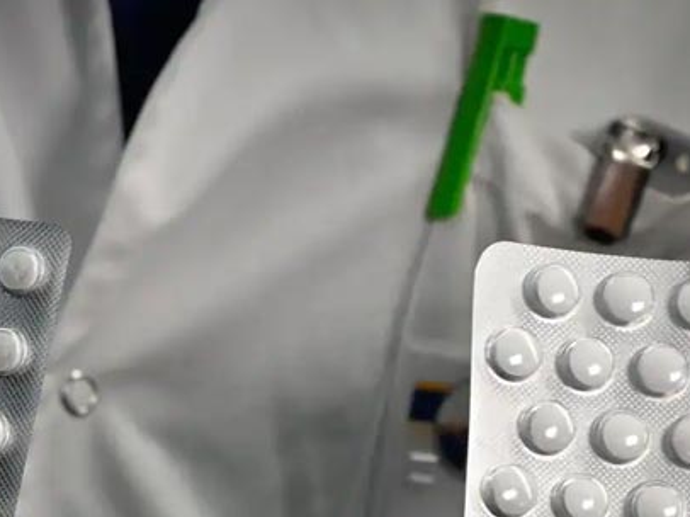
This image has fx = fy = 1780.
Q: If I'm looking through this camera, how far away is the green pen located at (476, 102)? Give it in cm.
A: 43.1 cm
